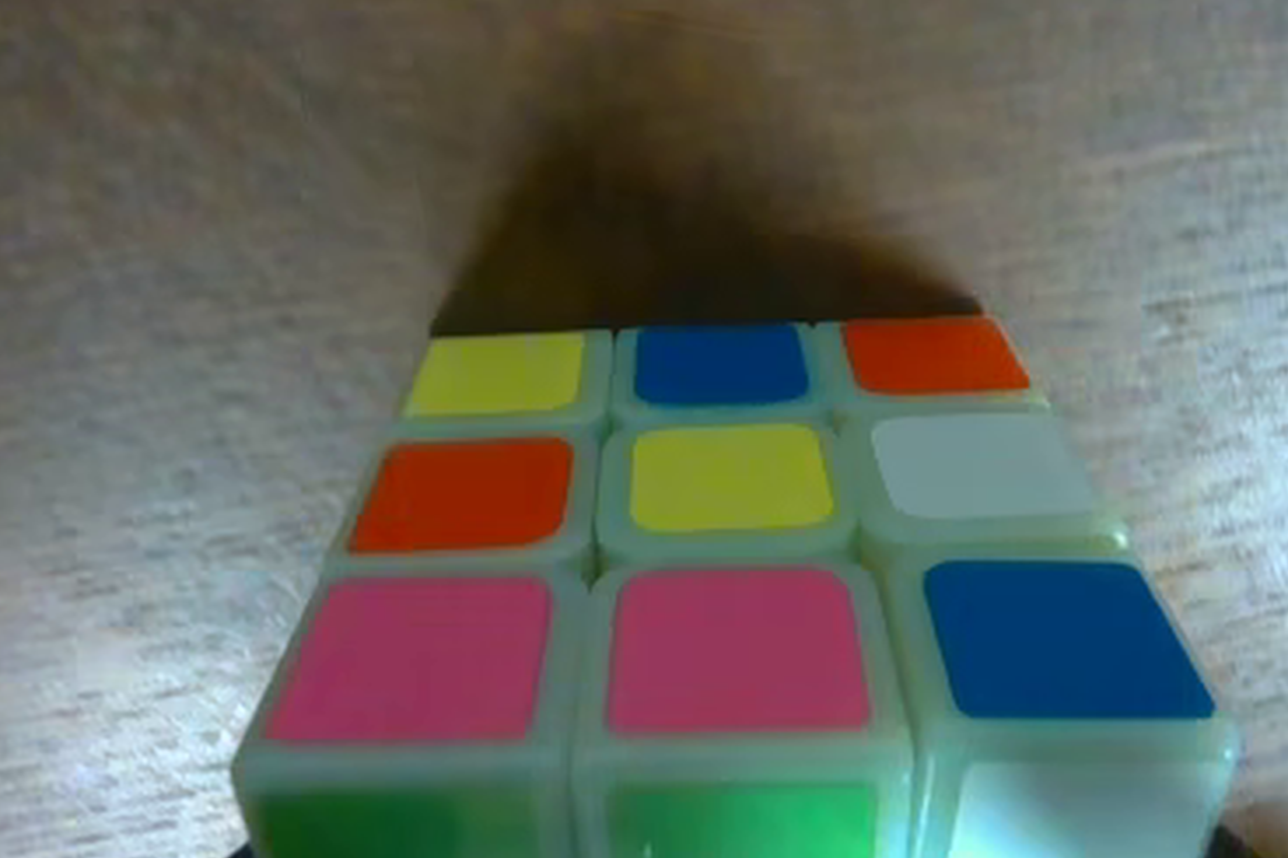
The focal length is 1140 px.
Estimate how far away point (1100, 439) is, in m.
0.122
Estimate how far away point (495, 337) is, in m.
0.106
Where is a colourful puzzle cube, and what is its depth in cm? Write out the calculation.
Location: (743, 744)
Endpoints: (571, 774), (907, 765)
Apparent size = sqrt((907 - 571)^2 + (774 - 765)^2) = 336 px
Actual size ≈ 1.8 cm
Distance from the camera = focal length * actual size / apparent size = 1140 * 1.8 / 336 = 6.1 cm
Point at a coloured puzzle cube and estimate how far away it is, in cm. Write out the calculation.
Location: (1072, 733)
Endpoints: (918, 749), (1237, 749)
Apparent size = 1237 - 918 = 319 px
Actual size ≈ 1.8 cm
Distance from the camera = focal length * actual size / apparent size = 1140 * 1.8 / 319 = 6.4 cm
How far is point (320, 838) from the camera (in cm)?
6.4
